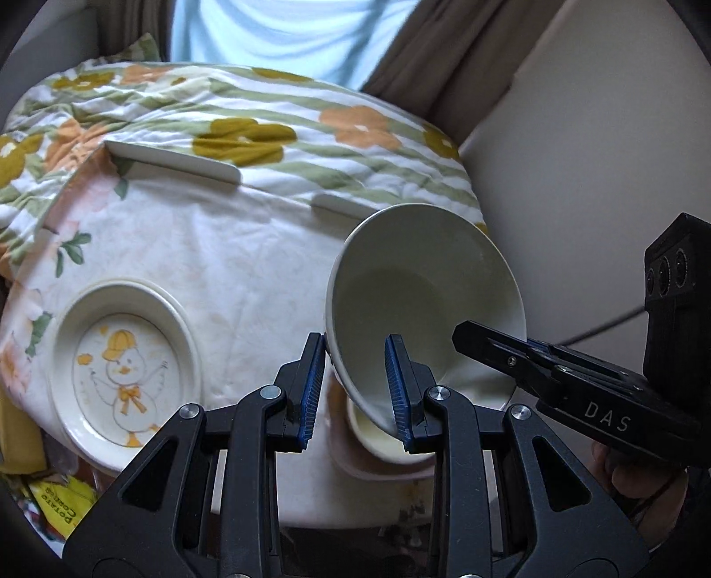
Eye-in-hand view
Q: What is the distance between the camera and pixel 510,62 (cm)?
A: 81.0 centimeters
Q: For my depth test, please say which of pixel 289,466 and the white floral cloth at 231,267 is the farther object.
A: the white floral cloth at 231,267
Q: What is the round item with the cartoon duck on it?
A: It is a white dish, like a shallow bowl or plate.
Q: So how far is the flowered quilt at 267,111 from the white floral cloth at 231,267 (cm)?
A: 69.5 centimeters
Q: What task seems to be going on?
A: A gripper seems to be picking up or moving a piece of dishware over a table.
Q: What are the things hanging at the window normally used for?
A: Curtains are normally used to block light and give privacy.
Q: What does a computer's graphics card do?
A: It processes and produces the images shown on the screen.
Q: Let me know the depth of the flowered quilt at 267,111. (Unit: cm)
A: 74.0 centimeters
